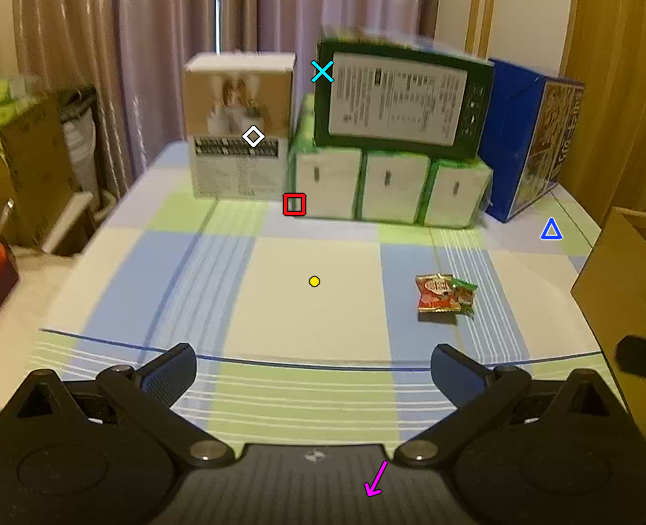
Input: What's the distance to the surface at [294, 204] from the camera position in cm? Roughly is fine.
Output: around 44 cm
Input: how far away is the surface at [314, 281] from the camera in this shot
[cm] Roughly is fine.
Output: around 37 cm
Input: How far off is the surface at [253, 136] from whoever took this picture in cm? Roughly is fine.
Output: around 42 cm
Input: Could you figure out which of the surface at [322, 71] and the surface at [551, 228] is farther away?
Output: the surface at [551, 228]
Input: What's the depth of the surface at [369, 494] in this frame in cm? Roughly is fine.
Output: around 5 cm
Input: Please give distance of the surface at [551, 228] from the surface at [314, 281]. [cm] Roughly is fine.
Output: around 41 cm
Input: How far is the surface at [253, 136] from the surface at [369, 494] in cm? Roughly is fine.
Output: around 43 cm
